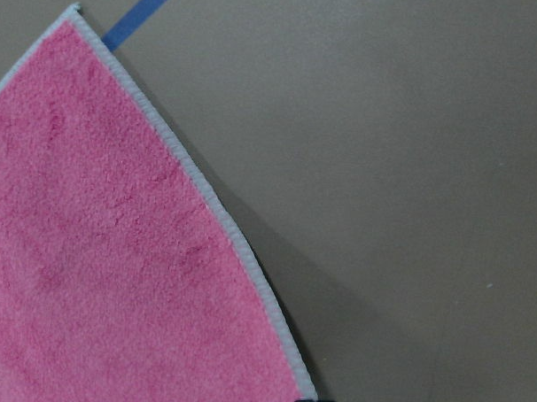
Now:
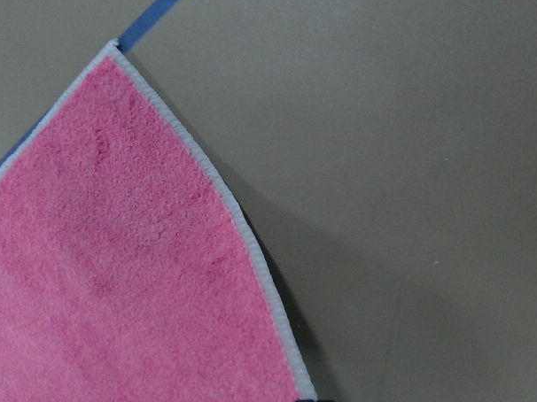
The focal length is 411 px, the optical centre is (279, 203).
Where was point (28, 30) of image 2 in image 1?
out of view
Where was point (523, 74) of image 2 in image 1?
out of view
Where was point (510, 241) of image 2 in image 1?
out of view
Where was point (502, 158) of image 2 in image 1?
out of view
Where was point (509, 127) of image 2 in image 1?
out of view
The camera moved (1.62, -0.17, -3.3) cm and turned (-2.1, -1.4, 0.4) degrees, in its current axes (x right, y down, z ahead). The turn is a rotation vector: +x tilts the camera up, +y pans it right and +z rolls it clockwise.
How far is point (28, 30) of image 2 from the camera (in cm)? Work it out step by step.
In image 1: out of view, so can't triangulate
Estimated depth: about 25.7 cm
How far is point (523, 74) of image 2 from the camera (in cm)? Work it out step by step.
In image 1: out of view, so can't triangulate
Estimated depth: about 19.0 cm
